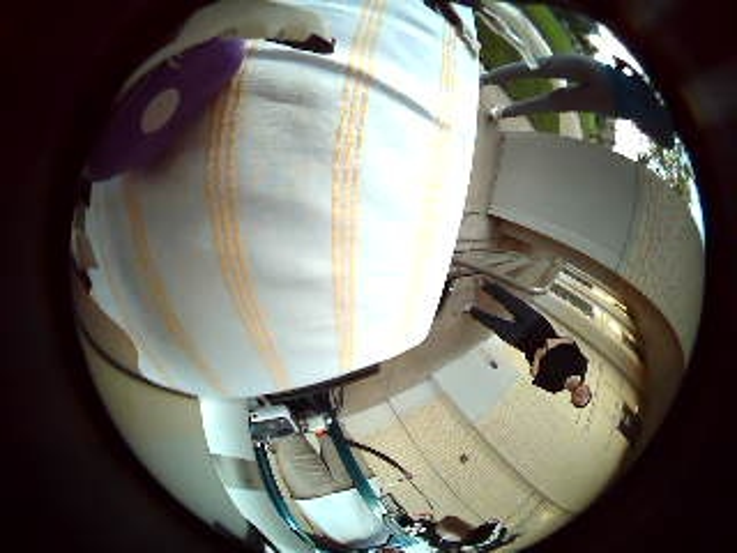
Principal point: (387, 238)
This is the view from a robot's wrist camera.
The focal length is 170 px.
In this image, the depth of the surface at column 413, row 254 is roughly 12.8 centimetres.
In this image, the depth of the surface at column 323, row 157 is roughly 7.5 centimetres.
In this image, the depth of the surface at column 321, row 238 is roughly 9.1 centimetres.
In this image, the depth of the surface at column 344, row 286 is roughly 11.0 centimetres.
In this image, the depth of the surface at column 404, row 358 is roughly 173.2 centimetres.
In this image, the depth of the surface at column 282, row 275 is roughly 8.7 centimetres.
